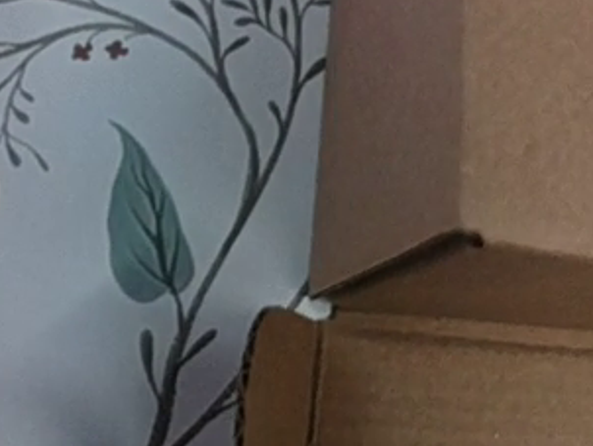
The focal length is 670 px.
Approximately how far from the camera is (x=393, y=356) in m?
0.11

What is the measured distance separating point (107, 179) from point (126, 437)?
0.04 meters

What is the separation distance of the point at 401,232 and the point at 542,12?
0.094 feet

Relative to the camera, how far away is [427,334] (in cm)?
11.4

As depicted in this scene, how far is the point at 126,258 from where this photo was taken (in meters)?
0.11

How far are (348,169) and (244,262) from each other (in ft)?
0.09

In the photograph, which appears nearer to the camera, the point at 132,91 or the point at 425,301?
the point at 425,301

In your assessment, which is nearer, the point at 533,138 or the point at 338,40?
the point at 533,138

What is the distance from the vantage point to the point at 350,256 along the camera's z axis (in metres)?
0.09

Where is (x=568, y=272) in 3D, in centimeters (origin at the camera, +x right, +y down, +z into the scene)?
(2.9, 0.6, 6.8)

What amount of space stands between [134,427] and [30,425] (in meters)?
0.02

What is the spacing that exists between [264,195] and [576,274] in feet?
0.21

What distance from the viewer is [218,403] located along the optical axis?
0.11 m

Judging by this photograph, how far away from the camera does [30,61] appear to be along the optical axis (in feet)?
0.38

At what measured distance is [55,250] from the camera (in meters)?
0.11

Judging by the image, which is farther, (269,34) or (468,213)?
(269,34)

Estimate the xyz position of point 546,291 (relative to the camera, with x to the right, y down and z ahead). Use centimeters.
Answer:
(3.2, 0.9, 8.1)

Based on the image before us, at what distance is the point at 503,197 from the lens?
2.38 inches

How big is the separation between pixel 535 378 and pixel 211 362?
2.30 inches

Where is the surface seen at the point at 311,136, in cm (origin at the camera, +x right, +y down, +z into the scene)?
(0.3, -1.6, 12.5)

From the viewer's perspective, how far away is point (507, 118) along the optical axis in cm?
6.2

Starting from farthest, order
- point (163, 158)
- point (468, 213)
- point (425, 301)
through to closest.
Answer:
1. point (163, 158)
2. point (425, 301)
3. point (468, 213)

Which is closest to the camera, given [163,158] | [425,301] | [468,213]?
[468,213]
